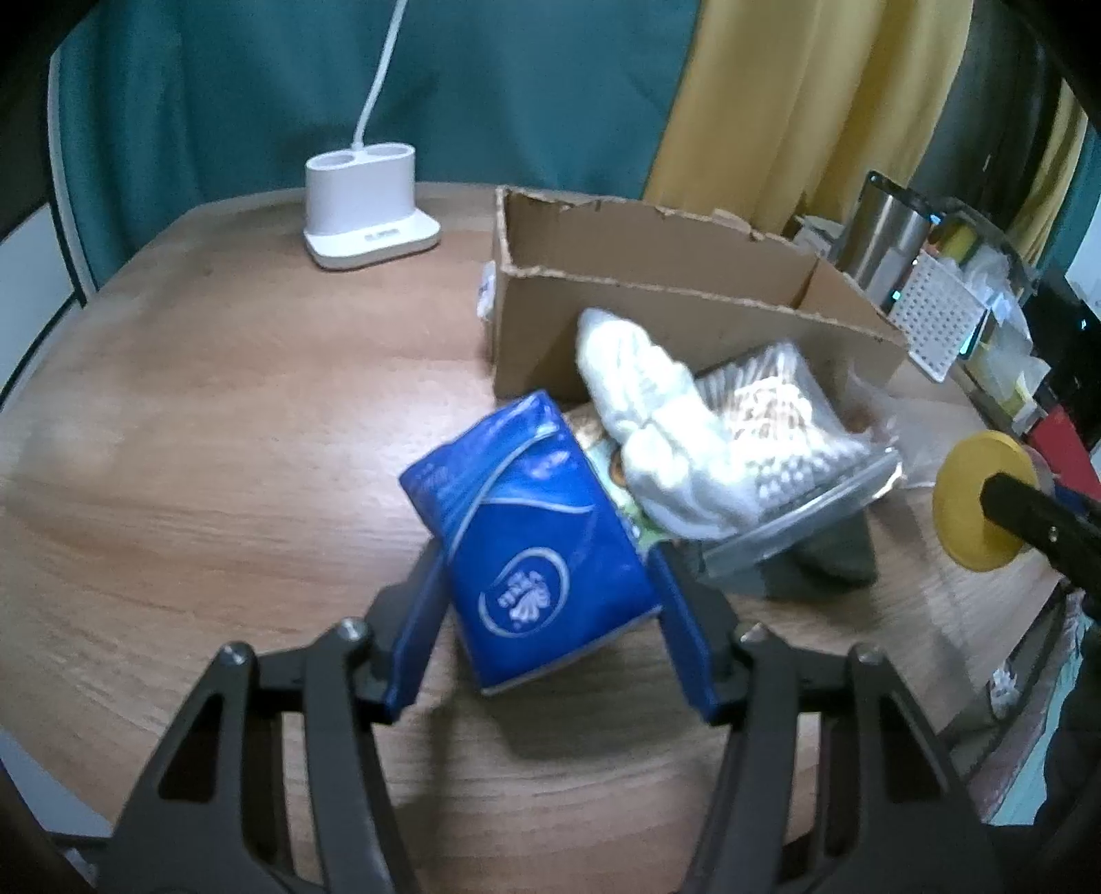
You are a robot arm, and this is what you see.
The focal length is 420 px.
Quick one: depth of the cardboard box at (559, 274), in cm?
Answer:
~15 centimetres
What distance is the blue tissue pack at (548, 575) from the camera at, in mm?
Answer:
~104 millimetres
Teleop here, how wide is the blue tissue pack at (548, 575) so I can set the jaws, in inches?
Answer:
~2 inches
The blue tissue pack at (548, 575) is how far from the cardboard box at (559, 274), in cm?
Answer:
~11 centimetres
